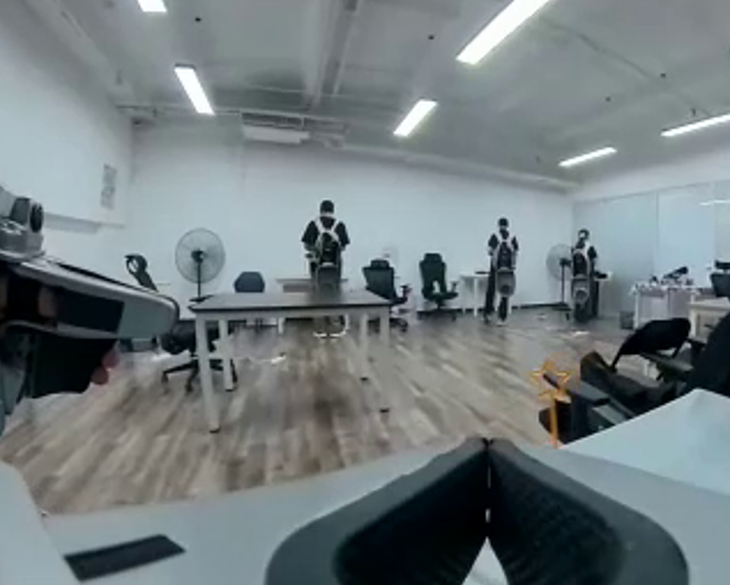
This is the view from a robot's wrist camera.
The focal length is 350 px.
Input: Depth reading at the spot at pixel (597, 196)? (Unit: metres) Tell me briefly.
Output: 4.8 metres or so.
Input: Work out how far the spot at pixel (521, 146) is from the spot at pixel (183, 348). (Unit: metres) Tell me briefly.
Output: Roughly 5.9 metres in a straight line.
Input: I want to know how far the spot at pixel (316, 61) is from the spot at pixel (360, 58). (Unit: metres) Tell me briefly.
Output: Straight line: 0.6 metres.
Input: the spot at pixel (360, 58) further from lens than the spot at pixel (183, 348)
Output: Yes.
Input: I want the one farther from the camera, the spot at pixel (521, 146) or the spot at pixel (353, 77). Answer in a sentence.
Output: The spot at pixel (521, 146) lies farther out.
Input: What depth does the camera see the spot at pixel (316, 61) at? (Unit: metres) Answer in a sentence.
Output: I'd estimate 3.7 metres.
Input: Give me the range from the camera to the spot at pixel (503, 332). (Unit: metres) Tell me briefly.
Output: 4.5 metres, roughly.
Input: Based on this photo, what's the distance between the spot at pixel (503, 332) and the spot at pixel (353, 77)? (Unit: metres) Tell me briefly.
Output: Roughly 4.1 metres in a straight line.
